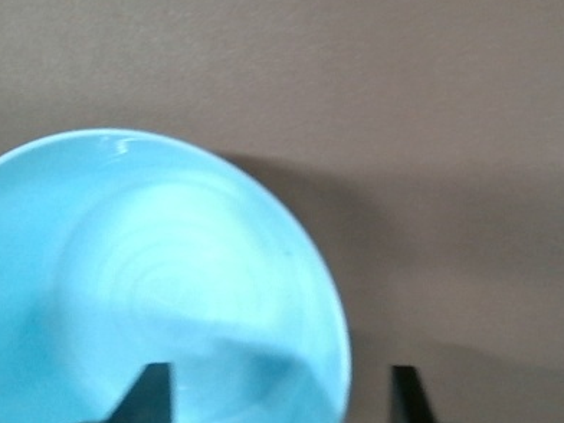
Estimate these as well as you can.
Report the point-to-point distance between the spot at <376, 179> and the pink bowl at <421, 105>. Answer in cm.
not in frame
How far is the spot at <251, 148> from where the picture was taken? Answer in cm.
18.1 cm
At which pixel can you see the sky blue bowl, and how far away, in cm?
<118, 289>, 18.7 cm
